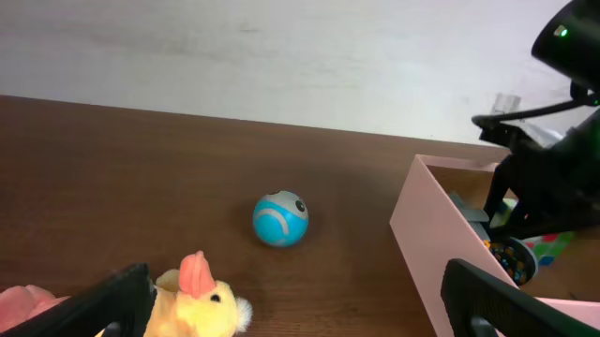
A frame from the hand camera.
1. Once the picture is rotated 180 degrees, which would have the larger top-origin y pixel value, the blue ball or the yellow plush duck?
The blue ball.
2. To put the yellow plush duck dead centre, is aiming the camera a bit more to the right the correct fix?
No.
